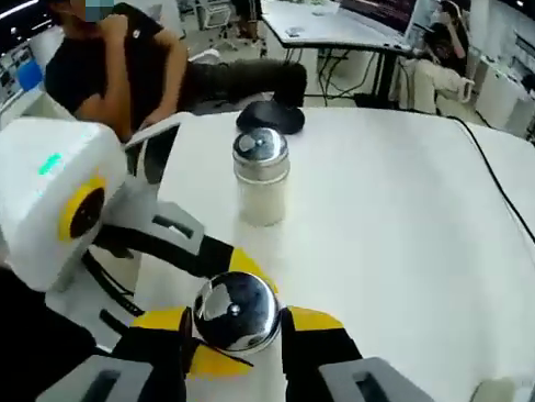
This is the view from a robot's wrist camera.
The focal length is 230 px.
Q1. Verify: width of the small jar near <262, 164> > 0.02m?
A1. Yes

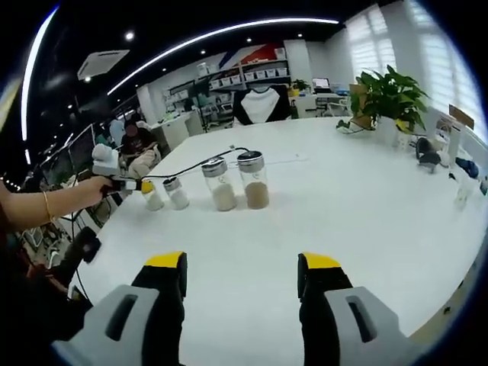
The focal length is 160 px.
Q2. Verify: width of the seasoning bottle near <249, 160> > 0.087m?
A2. No

